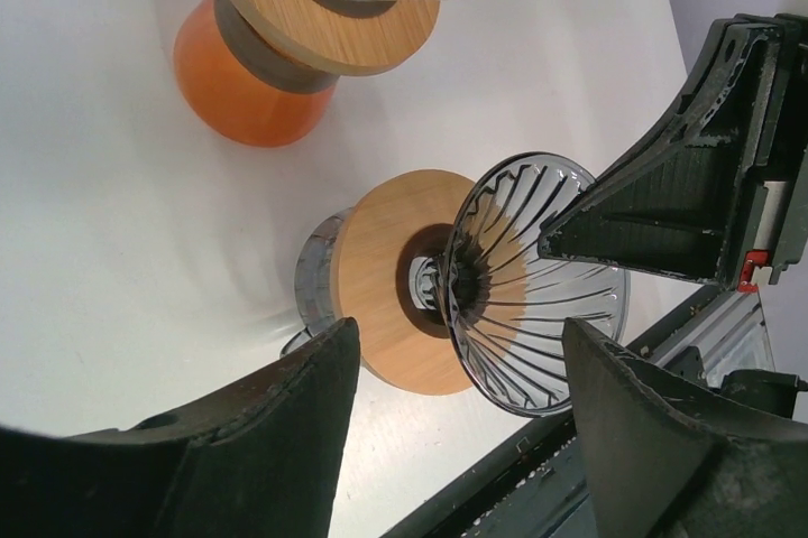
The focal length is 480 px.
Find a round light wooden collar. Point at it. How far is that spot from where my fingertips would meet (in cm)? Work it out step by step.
Where the fingertips would meet: pixel (460, 328), depth ≈ 14.9 cm
Round light wooden collar: pixel (405, 212), depth ≈ 24.8 cm
Forward = object depth − fingertip depth = 24.8 − 14.9 = 9.9 cm
Right of the fingertips ≈ -2.9 cm
Down from the fingertips ≈ -4.8 cm
Distance = √(forward² + right² + down²) = √(9.9² + (-2.9)² + (-4.8)²) = 11.4 cm
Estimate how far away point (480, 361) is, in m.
0.201
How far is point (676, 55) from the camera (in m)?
0.639
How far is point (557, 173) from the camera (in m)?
0.213
